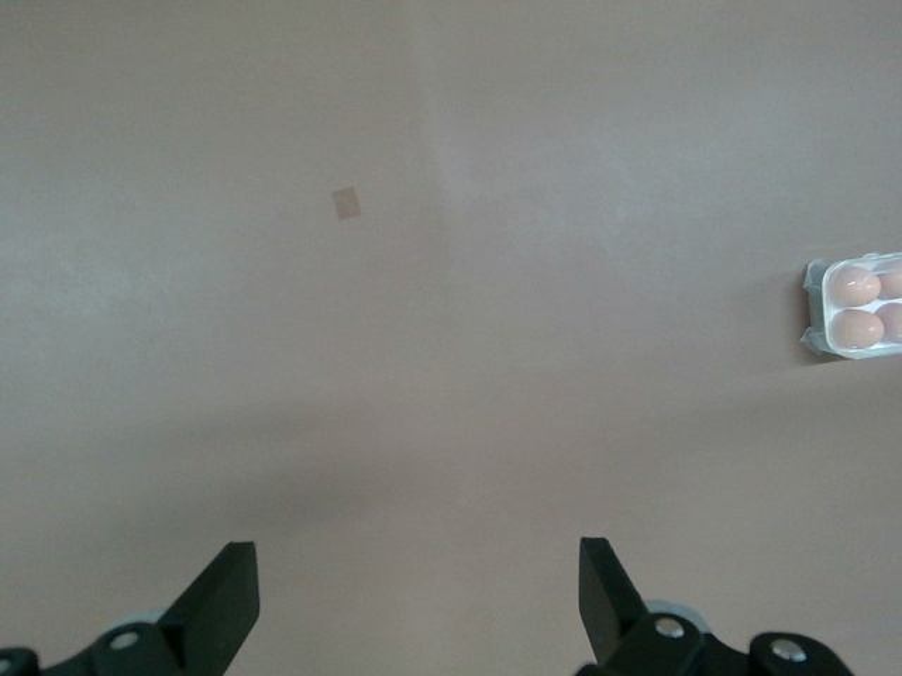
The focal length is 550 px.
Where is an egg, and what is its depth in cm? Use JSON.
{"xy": [856, 330], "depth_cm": 54.5}
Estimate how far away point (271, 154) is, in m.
0.549
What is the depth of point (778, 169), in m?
0.573
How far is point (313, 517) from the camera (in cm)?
58.9
